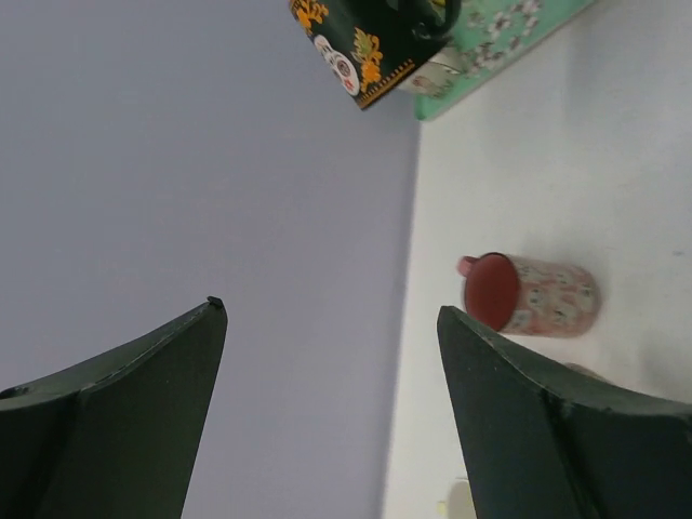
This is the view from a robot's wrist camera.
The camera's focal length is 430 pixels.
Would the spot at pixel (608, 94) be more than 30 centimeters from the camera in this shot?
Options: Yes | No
Yes
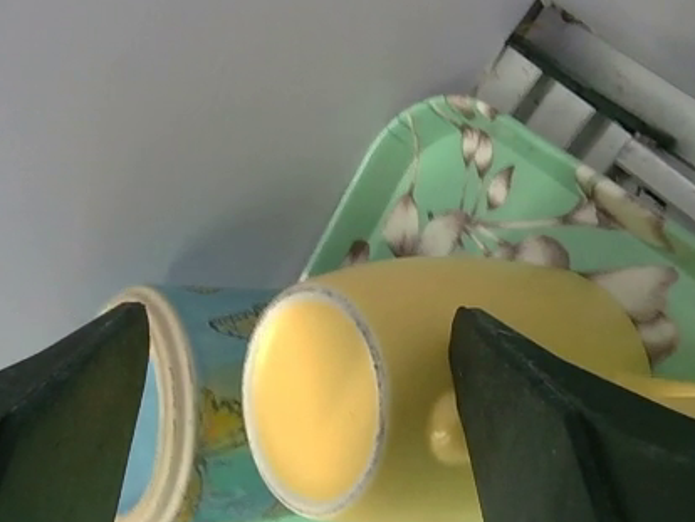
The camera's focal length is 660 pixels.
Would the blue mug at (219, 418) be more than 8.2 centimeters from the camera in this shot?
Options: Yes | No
Yes
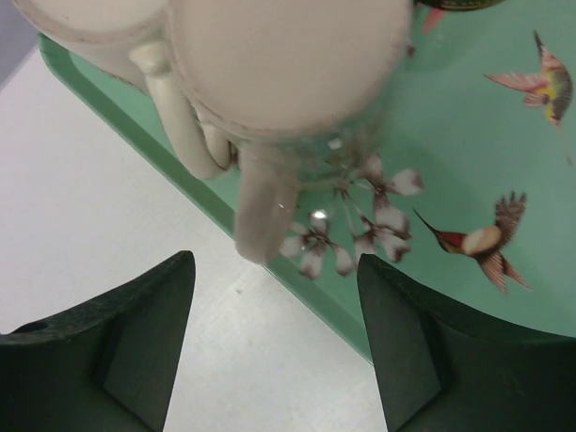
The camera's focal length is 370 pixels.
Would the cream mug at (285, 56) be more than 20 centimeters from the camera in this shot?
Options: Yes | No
No
